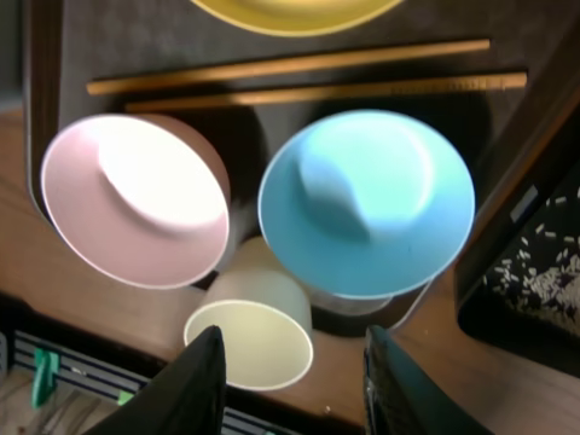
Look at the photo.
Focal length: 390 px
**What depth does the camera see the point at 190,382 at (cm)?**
7.0 cm.

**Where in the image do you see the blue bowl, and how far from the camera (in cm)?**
366,198, 26.6 cm

